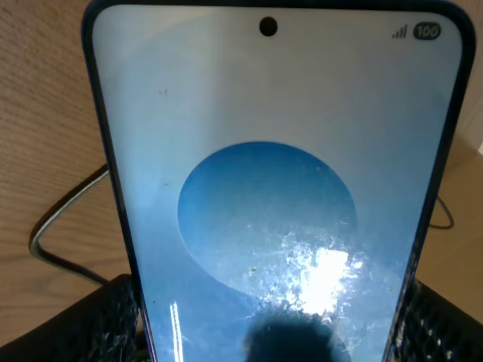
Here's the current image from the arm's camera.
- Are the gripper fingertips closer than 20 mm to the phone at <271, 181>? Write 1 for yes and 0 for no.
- 0
